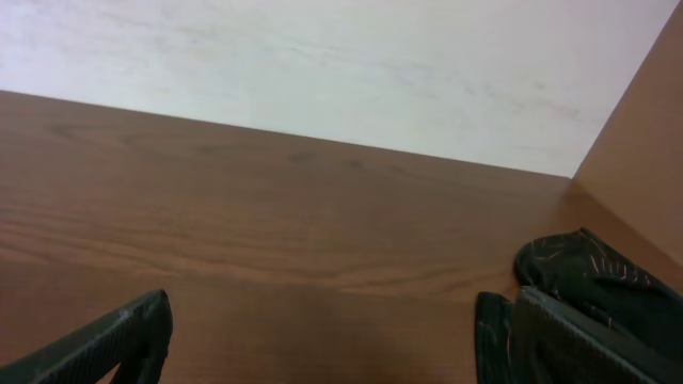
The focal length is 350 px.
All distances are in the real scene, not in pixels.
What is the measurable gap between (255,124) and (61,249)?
34.3cm

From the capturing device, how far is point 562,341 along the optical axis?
7.4cm

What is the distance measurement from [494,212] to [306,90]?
346 millimetres

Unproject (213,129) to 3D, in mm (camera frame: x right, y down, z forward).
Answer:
(-202, -99, 562)

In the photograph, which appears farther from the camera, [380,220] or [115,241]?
[380,220]

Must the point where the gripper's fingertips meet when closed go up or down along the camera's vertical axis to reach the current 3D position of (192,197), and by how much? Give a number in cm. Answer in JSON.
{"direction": "up", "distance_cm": 2.6}

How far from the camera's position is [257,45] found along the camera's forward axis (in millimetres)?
521

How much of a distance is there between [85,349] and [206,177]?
0.397 m

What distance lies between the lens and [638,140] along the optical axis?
56.2 centimetres

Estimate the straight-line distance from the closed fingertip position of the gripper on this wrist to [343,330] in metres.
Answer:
0.210

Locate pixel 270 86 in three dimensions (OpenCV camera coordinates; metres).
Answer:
(-0.109, -0.166, 0.554)

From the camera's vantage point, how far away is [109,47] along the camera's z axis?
1.675 ft

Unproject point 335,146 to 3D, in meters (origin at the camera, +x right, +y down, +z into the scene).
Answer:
(-0.005, -0.076, 0.598)

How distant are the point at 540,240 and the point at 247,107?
47.9 cm

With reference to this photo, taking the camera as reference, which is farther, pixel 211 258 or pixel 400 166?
pixel 400 166

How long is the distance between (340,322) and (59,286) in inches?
8.94

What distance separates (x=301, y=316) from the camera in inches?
11.50

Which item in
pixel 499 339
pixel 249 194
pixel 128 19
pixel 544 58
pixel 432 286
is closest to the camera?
pixel 499 339

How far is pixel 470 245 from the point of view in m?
0.426

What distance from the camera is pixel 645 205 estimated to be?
0.536m

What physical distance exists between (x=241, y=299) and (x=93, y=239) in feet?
0.506

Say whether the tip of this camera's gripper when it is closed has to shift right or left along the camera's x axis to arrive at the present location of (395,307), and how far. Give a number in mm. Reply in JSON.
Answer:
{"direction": "right", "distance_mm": 53}

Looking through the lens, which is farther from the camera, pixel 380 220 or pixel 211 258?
pixel 380 220

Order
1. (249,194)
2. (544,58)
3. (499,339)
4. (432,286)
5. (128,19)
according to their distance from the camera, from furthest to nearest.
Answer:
(544,58)
(128,19)
(249,194)
(432,286)
(499,339)

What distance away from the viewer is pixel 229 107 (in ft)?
1.860

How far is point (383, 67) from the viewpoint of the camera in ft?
1.804

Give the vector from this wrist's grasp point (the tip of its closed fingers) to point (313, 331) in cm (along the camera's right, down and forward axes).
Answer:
(-2.0, 8.0, 18.7)
